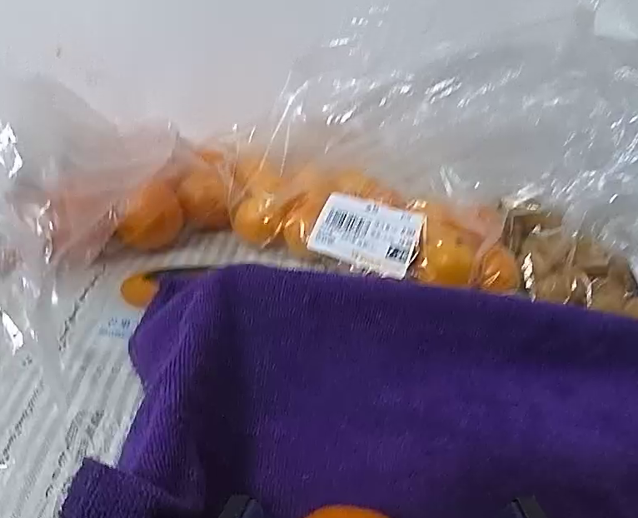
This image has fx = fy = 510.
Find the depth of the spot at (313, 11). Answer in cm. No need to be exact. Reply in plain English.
Looks like 32 cm.
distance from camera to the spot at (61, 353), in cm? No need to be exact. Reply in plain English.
Depth: 21 cm.
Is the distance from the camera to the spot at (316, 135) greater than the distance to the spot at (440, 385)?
yes
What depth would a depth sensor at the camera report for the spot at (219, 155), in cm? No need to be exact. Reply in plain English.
It's roughly 32 cm from the lens.
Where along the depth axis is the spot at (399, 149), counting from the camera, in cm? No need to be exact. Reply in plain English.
I'd estimate 31 cm.
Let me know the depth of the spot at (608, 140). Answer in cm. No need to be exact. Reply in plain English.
It's about 29 cm away.
